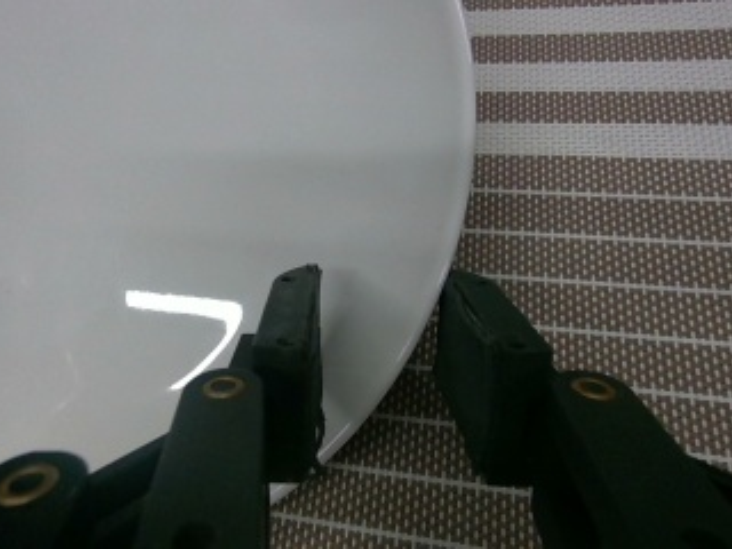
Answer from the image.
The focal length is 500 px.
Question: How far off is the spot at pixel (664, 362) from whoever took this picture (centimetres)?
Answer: 12

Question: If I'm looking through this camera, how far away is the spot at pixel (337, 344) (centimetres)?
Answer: 9

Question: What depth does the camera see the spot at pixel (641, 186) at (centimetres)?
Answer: 13

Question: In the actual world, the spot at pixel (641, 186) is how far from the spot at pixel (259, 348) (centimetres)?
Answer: 11

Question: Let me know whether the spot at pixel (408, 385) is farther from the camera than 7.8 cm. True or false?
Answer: true

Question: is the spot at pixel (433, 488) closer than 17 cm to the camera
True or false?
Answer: true

